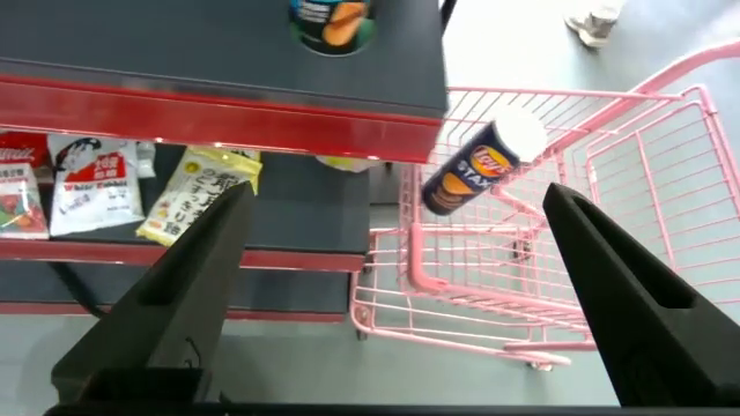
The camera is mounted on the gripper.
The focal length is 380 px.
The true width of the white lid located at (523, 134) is 7.0 centimeters.
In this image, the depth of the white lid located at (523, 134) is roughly 43.3 centimeters.
